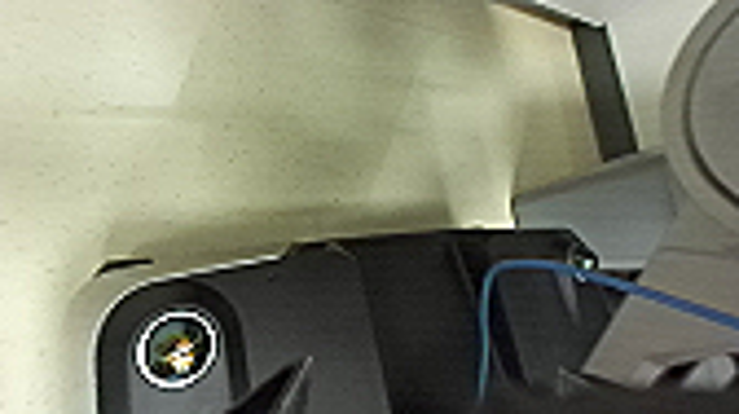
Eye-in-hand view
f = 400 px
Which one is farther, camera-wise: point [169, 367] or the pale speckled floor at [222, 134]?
The pale speckled floor at [222, 134].
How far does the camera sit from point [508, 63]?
1.118 meters.
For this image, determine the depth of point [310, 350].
0.348 meters.
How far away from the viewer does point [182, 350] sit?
0.287 meters.
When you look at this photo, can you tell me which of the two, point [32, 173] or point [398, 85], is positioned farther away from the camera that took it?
Point [398, 85].
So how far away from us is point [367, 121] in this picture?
0.804 meters.
